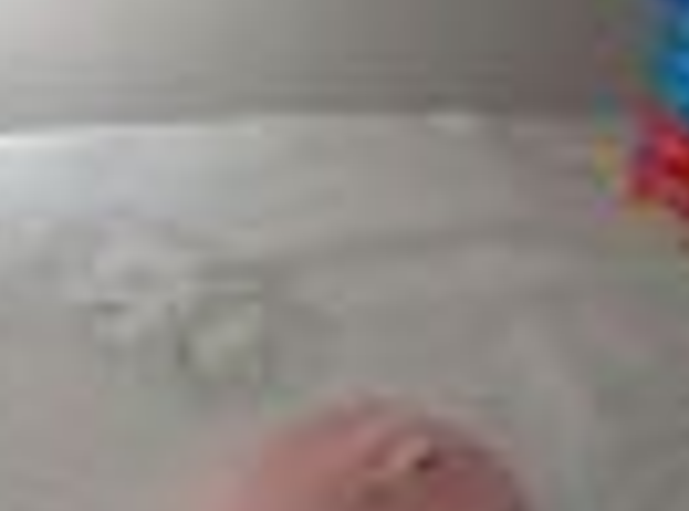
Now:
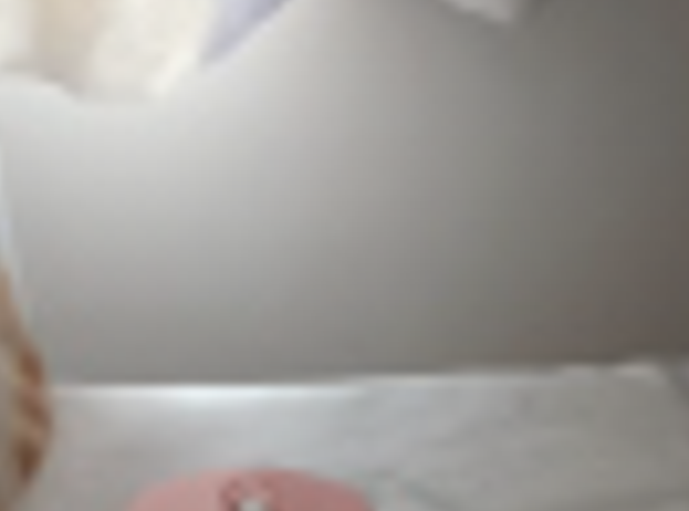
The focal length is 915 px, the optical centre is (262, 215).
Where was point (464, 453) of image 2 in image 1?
[222, 192]
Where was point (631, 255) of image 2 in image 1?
[478, 82]
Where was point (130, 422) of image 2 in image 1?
out of view
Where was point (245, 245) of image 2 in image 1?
[53, 74]
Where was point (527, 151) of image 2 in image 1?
out of view
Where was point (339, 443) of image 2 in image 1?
[75, 183]
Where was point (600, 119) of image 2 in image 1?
out of view
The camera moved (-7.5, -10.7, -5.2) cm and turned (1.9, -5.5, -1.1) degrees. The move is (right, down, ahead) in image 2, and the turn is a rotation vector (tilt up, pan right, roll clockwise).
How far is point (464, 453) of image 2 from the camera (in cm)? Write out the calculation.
Match in image 1: (222, 192)
Lens distortion: too large to triangulate
Depth ≈ 40.5 cm
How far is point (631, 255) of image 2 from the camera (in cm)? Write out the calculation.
Match in image 1: (478, 82)
Lens distortion: too large to triangulate
Depth ≈ 70.2 cm
